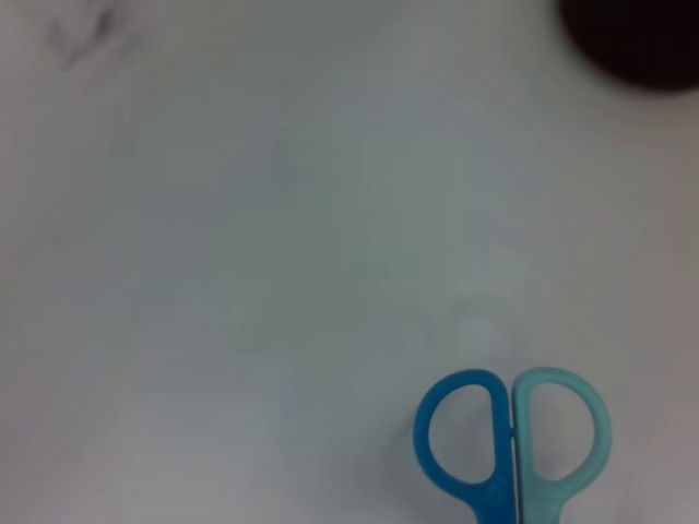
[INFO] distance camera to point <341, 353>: 23 centimetres
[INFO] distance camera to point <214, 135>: 25 centimetres
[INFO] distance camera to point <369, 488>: 22 centimetres
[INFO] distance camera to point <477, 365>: 23 centimetres
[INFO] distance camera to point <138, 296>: 24 centimetres
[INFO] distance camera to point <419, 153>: 25 centimetres
